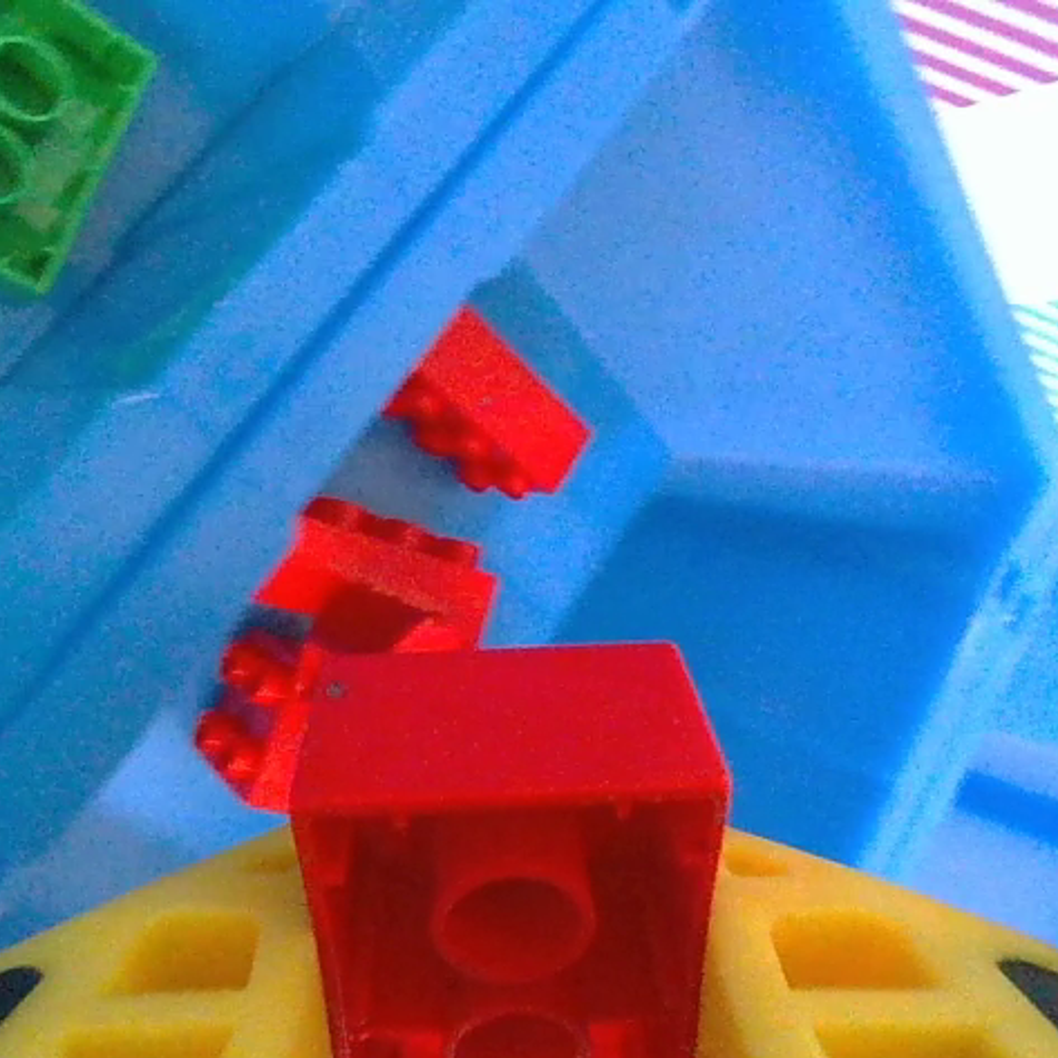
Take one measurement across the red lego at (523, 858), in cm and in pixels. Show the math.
True span ≈ 3.0 cm
Opposite edges: (300, 858), (716, 858)
Span in pixels = 716 - 300 = 416 px
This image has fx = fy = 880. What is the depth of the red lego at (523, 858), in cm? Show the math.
Distance = focal length * true span / span in pixels = 880 * 3.0 / 416 = 6.3 cm
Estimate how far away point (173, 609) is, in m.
0.09
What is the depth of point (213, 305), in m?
0.08
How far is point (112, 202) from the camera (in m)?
0.17
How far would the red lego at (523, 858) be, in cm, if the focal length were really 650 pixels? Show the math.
Distance = focal length * true span / span in pixels = 650 * 3.0 / 416 = 4.7 cm
